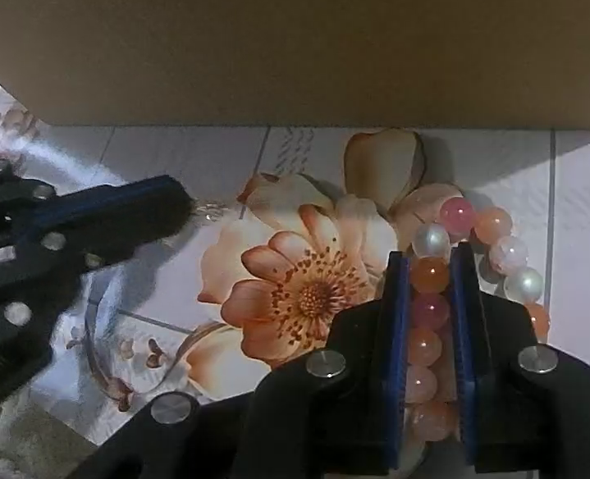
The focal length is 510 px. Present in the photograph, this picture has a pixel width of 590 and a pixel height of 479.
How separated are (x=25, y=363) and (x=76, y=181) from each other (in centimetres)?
14.4

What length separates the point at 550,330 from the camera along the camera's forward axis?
0.111 meters

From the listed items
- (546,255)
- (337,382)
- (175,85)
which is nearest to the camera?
(337,382)

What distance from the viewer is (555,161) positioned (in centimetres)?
12.5

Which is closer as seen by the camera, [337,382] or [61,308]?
[337,382]

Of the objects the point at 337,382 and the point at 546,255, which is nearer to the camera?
the point at 337,382

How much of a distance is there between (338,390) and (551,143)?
0.094 meters

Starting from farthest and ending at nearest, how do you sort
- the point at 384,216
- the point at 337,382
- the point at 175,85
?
the point at 175,85 → the point at 384,216 → the point at 337,382

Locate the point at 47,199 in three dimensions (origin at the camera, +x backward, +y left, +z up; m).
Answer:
(-0.153, 0.083, 0.009)

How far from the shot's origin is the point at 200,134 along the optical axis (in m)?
0.203

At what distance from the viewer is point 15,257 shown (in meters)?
0.131

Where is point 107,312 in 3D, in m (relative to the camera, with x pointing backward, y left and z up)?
(-0.193, 0.076, -0.031)

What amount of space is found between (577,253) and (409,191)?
0.172ft

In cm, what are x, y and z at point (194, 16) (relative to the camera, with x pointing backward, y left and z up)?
(-12.6, 3.0, 5.8)

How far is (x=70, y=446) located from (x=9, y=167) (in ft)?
0.353

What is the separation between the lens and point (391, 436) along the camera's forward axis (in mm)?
75

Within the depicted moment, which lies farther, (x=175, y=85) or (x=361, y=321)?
(x=175, y=85)

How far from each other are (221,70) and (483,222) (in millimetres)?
91

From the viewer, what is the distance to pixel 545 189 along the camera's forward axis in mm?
124

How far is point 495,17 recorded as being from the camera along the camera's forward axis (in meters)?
0.092

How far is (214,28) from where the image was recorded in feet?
0.423

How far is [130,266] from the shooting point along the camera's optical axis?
0.637ft
